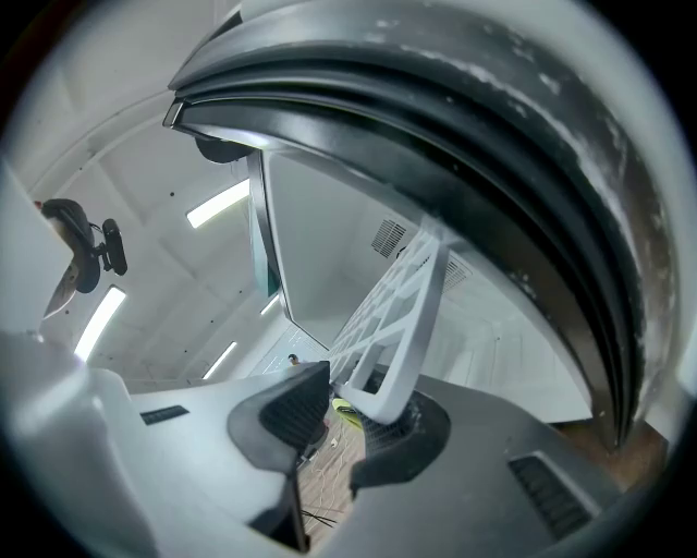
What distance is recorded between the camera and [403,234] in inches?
11.61

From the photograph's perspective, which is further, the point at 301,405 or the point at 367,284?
the point at 367,284

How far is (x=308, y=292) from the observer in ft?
1.066

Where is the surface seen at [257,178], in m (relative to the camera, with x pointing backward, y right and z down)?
(-0.098, -0.063, -0.072)

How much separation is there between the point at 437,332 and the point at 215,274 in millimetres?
3319

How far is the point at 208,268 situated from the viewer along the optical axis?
90.98 inches

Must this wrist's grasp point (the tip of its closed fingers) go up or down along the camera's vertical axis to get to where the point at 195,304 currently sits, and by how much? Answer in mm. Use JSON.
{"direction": "down", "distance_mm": 398}

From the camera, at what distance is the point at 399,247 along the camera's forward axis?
12.59 inches

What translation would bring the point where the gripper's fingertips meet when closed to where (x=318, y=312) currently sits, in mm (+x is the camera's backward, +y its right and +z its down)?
(-282, -61, 25)

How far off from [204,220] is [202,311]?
227.3 cm

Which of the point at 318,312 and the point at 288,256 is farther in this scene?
the point at 318,312

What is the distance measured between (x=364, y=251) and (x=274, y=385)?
33.4 centimetres

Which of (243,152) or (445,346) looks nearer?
(243,152)

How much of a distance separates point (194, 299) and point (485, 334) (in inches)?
141.81

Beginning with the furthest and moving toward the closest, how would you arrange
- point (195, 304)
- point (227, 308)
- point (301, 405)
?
point (227, 308), point (195, 304), point (301, 405)

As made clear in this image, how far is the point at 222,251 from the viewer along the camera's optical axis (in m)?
2.401

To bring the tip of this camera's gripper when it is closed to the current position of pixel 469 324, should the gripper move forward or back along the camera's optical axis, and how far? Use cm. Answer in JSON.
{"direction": "forward", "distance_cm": 23.1}

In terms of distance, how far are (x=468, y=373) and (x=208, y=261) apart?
323.7 centimetres

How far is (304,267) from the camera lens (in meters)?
0.237

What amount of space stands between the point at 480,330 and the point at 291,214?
44.6 cm

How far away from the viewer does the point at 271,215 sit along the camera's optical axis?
124mm

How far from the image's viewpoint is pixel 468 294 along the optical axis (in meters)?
0.296

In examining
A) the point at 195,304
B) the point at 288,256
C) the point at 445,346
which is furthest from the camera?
the point at 195,304

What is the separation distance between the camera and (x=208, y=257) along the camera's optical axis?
2211mm

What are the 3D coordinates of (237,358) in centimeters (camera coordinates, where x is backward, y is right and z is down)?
(-332.9, -260.6, 187.9)

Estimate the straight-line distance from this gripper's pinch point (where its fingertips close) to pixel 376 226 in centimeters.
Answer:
26.5

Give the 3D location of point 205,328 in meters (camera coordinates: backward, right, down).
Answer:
(-2.807, -3.005, 1.041)
